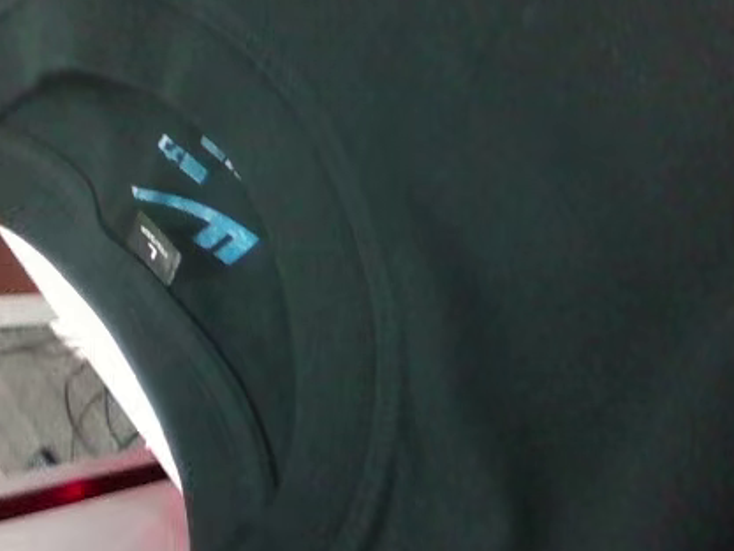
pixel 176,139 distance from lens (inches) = 10.7
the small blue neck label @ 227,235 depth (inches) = 10.6
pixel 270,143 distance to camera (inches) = 10.1
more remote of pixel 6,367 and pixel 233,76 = pixel 6,367
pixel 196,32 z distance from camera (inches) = 10.4
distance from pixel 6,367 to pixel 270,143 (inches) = 44.5
